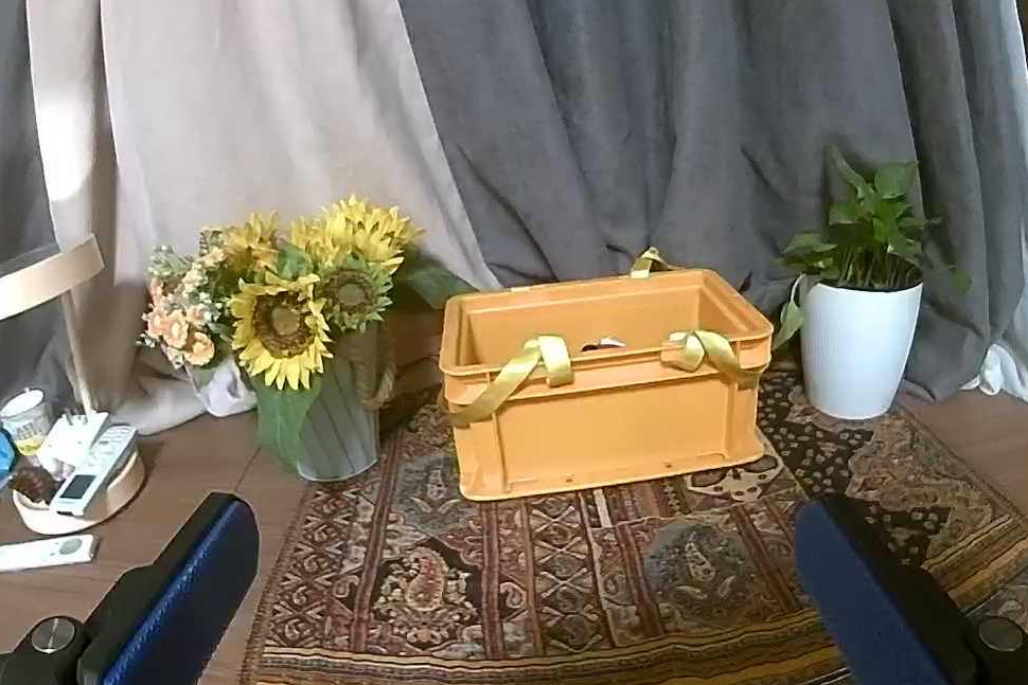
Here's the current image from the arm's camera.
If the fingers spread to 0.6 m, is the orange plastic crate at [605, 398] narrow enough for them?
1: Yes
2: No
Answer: 1
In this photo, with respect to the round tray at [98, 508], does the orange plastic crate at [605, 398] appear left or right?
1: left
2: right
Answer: 2
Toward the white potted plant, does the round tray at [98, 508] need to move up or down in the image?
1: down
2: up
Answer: 2
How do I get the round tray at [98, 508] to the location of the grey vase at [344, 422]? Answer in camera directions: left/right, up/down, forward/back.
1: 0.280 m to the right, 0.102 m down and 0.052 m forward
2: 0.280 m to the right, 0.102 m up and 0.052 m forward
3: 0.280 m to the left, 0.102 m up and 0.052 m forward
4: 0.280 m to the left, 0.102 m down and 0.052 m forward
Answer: 2
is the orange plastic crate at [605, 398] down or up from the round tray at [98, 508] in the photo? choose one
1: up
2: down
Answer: 1
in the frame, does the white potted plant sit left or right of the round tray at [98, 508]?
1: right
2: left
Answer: 1
